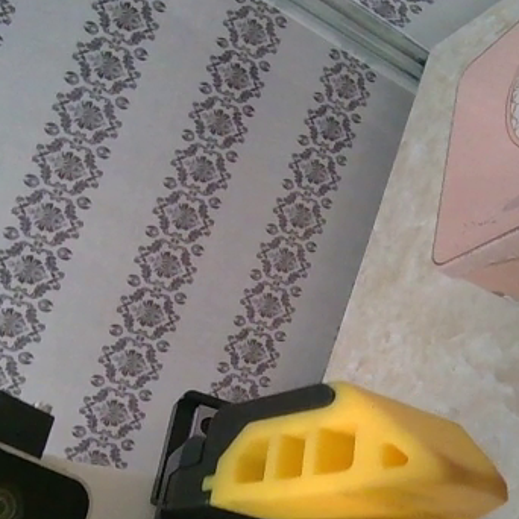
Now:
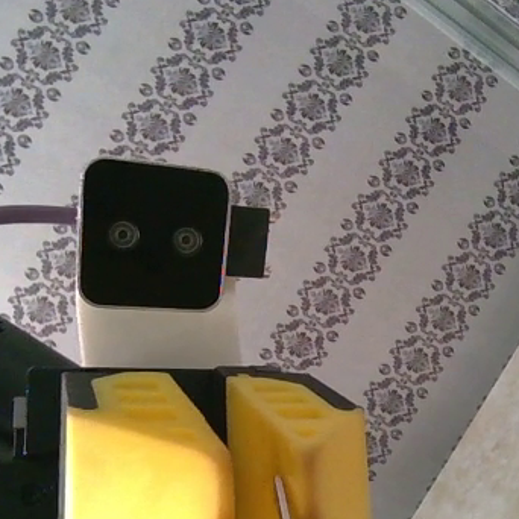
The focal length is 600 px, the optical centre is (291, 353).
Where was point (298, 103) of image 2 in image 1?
[91, 63]
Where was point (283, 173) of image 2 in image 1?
[91, 139]
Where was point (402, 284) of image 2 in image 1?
[238, 234]
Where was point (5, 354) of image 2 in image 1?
moved
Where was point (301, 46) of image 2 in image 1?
[81, 2]
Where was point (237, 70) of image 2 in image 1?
[16, 34]
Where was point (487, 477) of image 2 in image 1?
hidden
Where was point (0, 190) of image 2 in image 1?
out of view
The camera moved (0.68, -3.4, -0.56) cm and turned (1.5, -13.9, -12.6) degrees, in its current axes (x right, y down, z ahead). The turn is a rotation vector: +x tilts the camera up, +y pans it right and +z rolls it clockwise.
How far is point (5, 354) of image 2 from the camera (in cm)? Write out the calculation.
In image 1: it moved, so can't triangulate
Estimated depth ≈ 23.8 cm
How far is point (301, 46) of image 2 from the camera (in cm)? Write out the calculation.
In image 1: (81, 2)
Lens distortion: too large to triangulate
Estimated depth ≈ 67.6 cm
